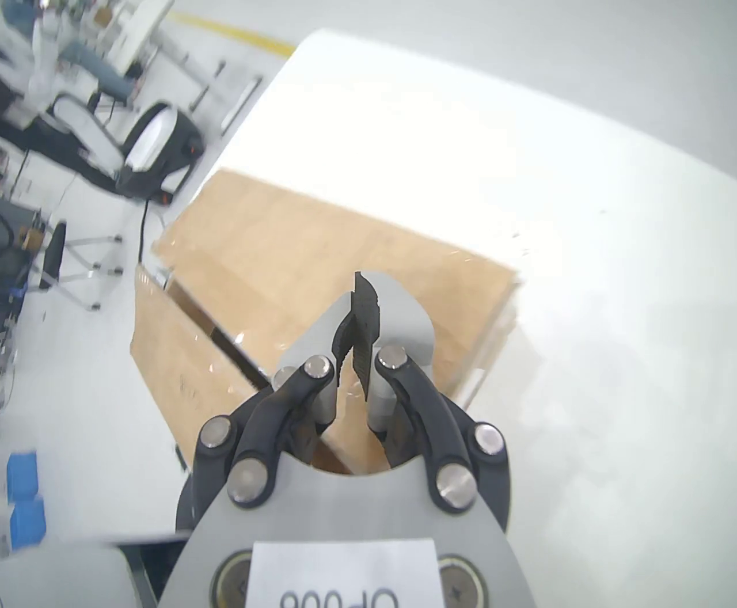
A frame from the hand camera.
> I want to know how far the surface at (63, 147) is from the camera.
Somewhere near 1.542 m.
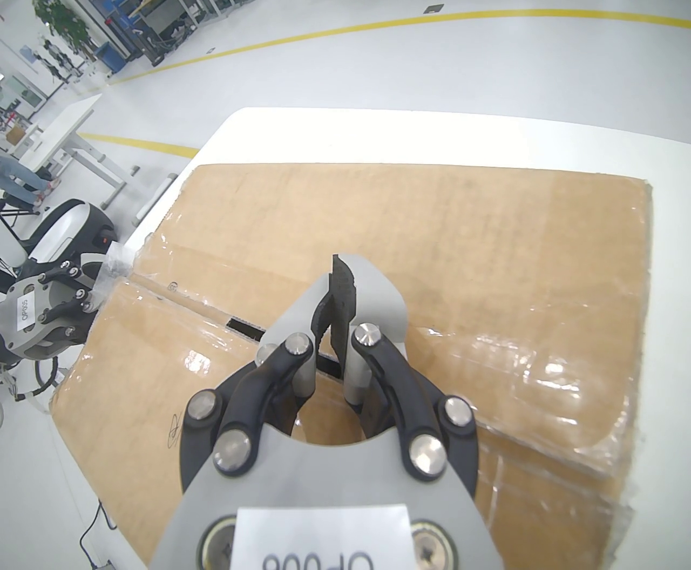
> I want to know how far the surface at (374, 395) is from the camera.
Somewhere near 0.081 m.
